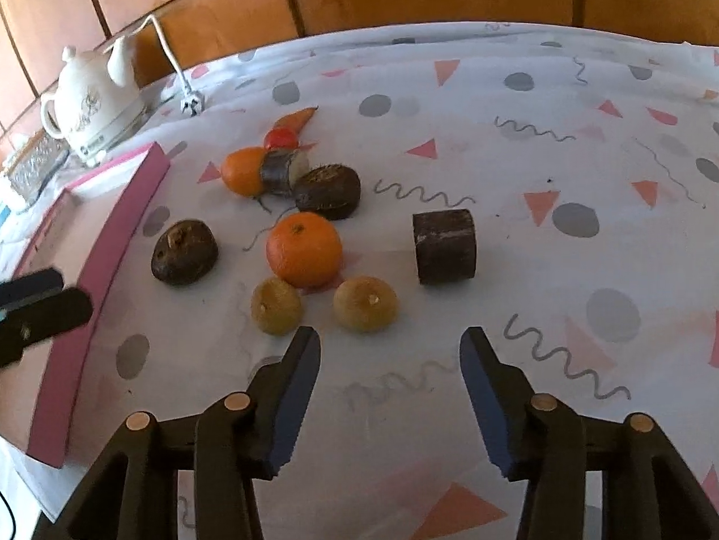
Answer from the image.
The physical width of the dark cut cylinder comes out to 28 millimeters.
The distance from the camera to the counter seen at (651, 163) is 208 millimeters.
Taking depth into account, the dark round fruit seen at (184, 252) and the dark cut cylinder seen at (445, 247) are 151 millimeters apart.
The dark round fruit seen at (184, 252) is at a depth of 184 millimeters.
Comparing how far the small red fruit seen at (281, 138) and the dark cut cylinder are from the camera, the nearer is the dark cut cylinder.
